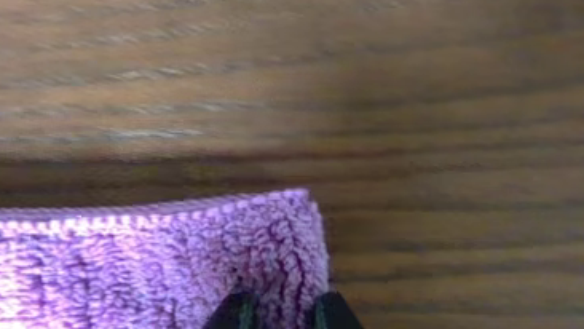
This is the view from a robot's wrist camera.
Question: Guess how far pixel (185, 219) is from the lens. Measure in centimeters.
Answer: ~10.4 centimetres

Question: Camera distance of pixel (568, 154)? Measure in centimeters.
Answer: ~10.7 centimetres

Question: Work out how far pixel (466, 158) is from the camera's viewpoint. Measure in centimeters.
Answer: ~10.9 centimetres

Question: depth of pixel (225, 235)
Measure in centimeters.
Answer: ~10.2 centimetres

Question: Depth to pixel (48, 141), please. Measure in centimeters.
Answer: ~11.9 centimetres

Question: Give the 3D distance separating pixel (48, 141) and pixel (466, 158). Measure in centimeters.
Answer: ~9.4 centimetres

